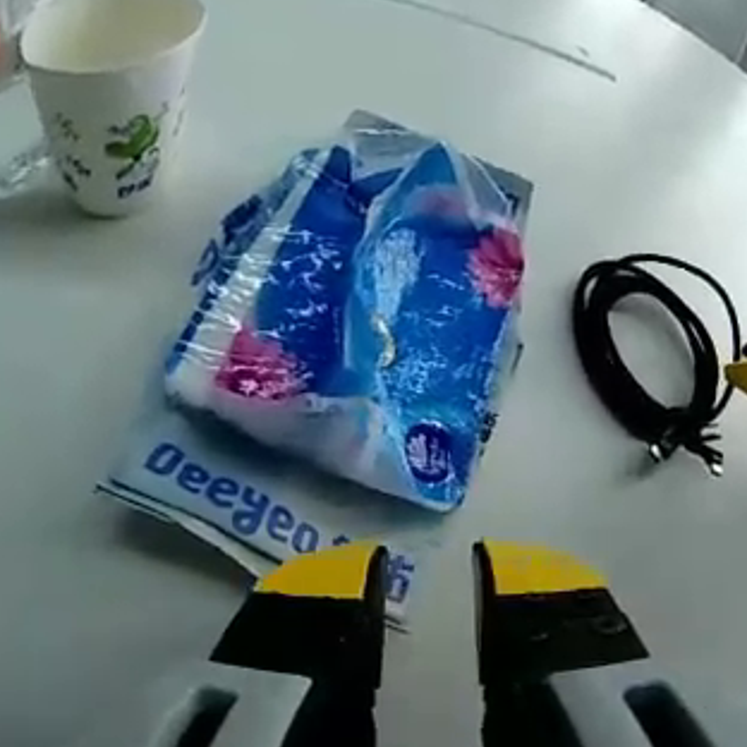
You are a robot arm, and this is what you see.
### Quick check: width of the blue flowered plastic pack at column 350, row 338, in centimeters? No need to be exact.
Approximately 13cm

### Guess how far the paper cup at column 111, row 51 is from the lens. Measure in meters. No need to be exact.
Approximately 0.16m

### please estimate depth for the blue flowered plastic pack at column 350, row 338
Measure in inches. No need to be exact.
Approximately 6in

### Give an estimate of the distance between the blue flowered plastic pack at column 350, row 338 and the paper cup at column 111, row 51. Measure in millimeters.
Approximately 159mm

